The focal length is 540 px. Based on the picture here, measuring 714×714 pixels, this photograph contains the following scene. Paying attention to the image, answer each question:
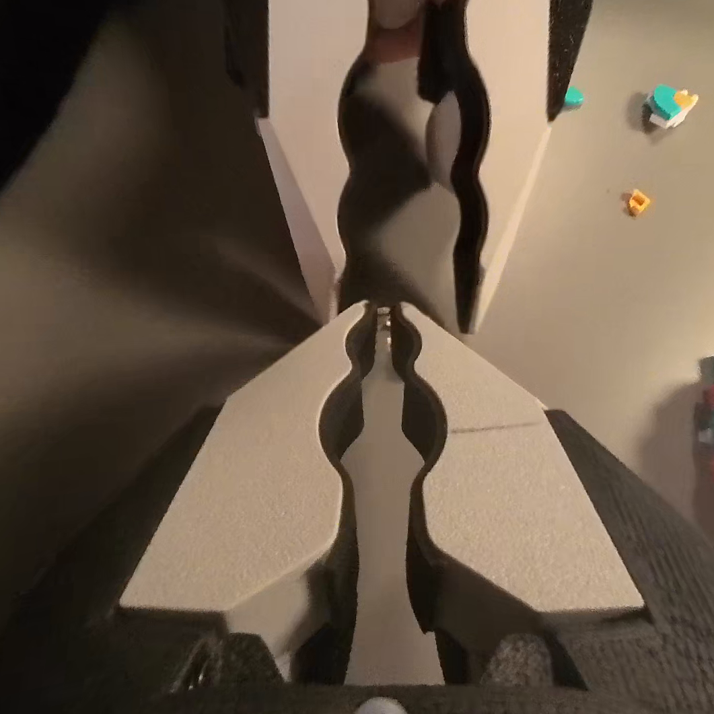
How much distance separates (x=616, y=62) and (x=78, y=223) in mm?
230

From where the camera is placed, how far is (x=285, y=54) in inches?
5.39

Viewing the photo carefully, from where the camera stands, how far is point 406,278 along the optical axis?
0.186 meters

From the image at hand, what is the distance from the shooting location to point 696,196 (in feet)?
0.691

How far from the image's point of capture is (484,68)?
0.142 metres

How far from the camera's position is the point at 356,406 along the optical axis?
4.25 inches

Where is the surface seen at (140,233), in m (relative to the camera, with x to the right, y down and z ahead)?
(-0.070, -0.041, 0.183)

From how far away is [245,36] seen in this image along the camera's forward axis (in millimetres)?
135

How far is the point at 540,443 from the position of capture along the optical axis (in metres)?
0.087

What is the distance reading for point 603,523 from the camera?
0.240ft

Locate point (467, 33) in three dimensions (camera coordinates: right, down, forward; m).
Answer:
(0.029, -0.084, 0.139)

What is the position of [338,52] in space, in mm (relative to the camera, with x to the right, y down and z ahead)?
(-4, -78, 138)

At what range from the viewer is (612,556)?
0.069m
